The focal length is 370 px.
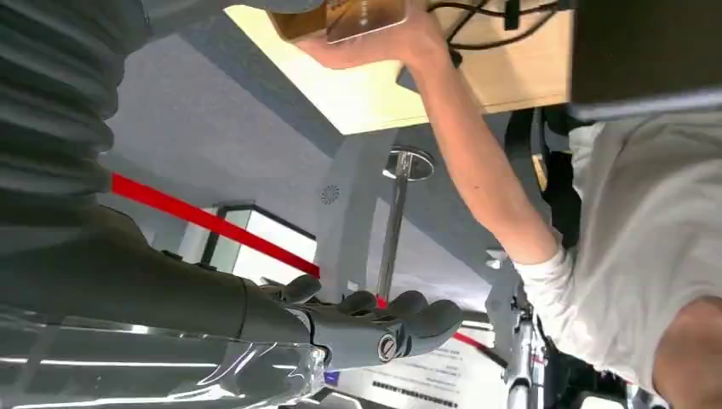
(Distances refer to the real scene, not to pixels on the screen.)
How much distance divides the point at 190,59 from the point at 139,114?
32.19 inches

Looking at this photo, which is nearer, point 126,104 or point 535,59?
point 535,59

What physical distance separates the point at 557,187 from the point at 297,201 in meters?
2.449

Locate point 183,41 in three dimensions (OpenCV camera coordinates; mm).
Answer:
(-774, -723, 1591)

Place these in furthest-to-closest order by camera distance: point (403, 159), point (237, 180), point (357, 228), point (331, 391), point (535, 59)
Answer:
1. point (331, 391)
2. point (237, 180)
3. point (403, 159)
4. point (357, 228)
5. point (535, 59)

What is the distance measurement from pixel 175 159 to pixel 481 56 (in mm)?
2879

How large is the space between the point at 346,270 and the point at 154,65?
1.384 metres

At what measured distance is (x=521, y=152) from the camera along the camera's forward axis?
2.558ft

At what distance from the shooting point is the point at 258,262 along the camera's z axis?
343.5cm

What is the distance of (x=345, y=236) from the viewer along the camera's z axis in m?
1.406

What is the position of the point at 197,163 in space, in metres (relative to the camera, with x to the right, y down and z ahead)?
(-1.241, -0.335, 2.779)

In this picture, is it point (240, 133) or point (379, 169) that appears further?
point (240, 133)

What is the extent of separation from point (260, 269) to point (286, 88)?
213.0 centimetres

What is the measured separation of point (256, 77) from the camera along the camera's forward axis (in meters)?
1.732

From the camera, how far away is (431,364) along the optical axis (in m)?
7.131

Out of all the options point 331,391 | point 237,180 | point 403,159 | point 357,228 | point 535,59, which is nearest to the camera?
point 535,59

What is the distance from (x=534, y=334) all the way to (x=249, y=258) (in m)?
2.484

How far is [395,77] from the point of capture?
1.478ft

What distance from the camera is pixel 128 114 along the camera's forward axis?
2.285 meters

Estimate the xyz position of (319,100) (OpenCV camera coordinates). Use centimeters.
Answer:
(-5.9, -15.2, 52.1)

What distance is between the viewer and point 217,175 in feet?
9.664

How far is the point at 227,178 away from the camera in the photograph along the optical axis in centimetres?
295.6

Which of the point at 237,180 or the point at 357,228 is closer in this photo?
the point at 357,228
